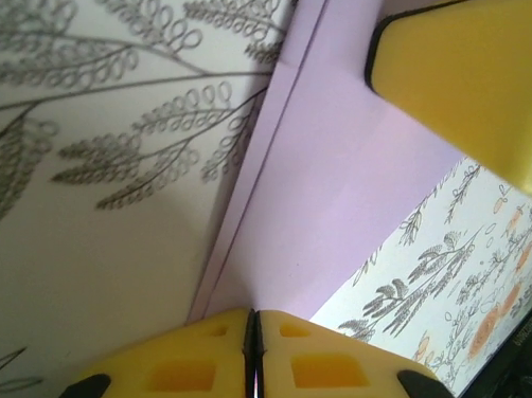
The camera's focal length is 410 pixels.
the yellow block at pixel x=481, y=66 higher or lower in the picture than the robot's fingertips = higher
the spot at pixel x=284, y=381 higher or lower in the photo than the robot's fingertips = lower
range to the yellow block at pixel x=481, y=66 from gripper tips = 2.8 in
